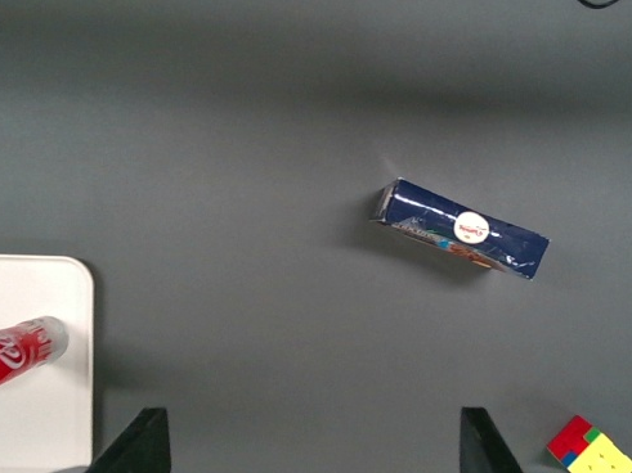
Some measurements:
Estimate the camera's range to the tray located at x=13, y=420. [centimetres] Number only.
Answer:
58
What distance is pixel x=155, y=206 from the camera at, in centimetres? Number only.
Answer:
58
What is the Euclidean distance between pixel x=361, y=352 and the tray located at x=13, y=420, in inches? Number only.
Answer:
16
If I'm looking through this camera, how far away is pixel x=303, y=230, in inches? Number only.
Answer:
23
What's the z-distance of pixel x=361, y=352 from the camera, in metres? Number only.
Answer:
0.58
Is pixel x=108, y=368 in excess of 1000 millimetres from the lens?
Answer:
Nope.
